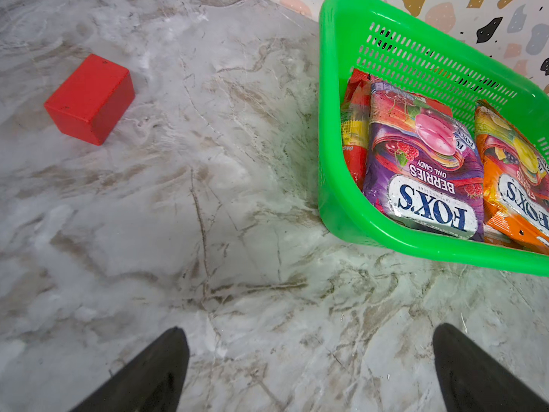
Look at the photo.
Is the glossy orange candy bag at (519, 181) found on the right side of the jaws from the camera's view? -> yes
how far forward along the gripper's pointing direction is the glossy orange candy bag at (519, 181) relative to the finger tips
Reply in plain English. -> Only counting the approach direction, the glossy orange candy bag at (519, 181) is forward of the fingertip plane by 0.179m.
